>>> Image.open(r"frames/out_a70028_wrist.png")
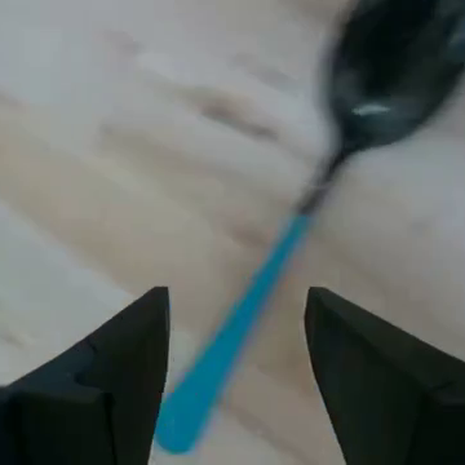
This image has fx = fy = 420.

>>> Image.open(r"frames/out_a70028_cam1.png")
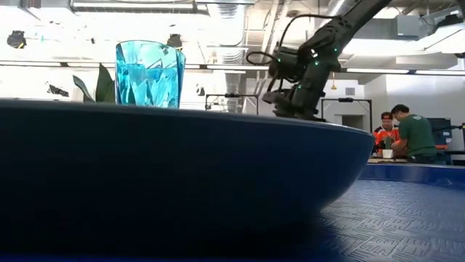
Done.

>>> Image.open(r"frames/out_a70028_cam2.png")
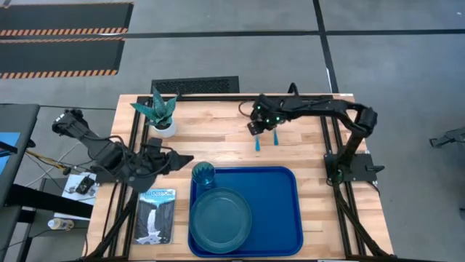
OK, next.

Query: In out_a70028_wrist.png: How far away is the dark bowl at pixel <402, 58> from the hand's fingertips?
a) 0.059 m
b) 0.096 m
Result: b) 0.096 m
